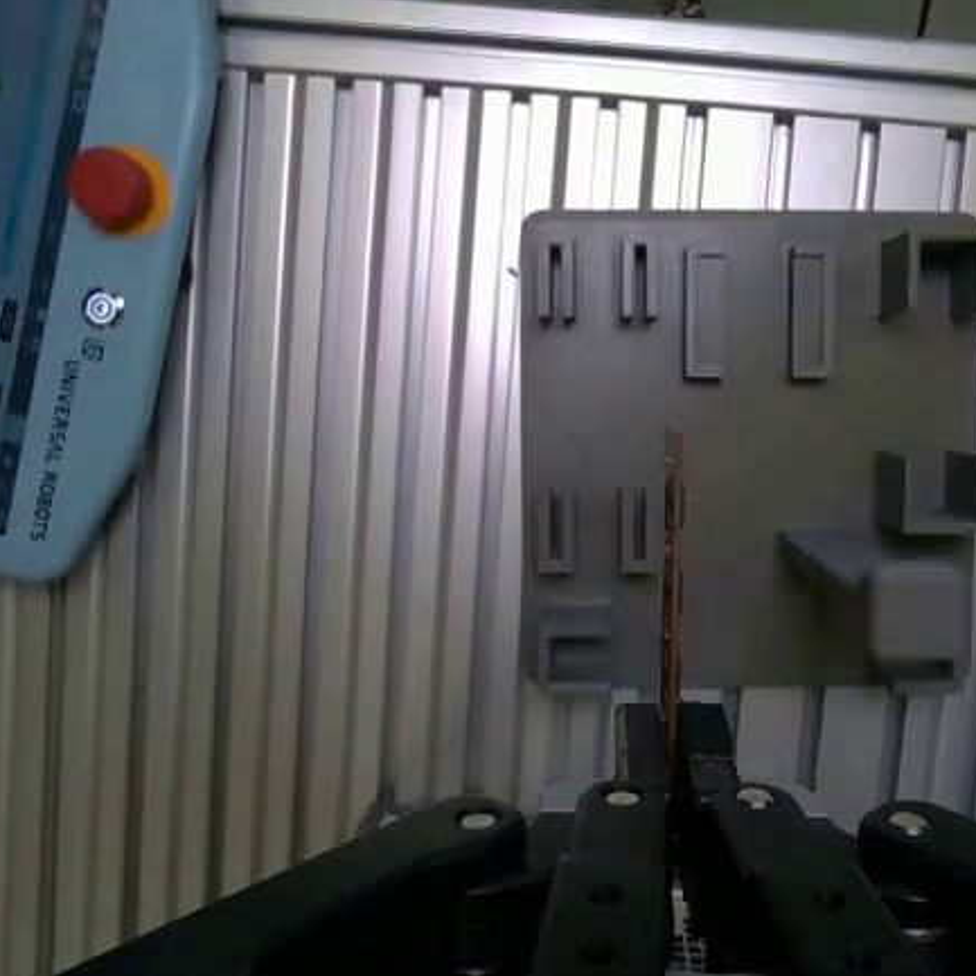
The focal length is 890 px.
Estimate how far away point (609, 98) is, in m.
0.40
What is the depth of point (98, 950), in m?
0.42
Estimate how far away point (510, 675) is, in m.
0.42
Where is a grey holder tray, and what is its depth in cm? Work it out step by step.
Position in the image: (810, 343)
Edges: (759, 215), (759, 684)
Span in pixels = 684 - 215 = 469 px
Physical span ≈ 21.3 cm
Distance = focal length × physical span / span in pixels = 890 × 21.3 / 469 = 40.4 cm
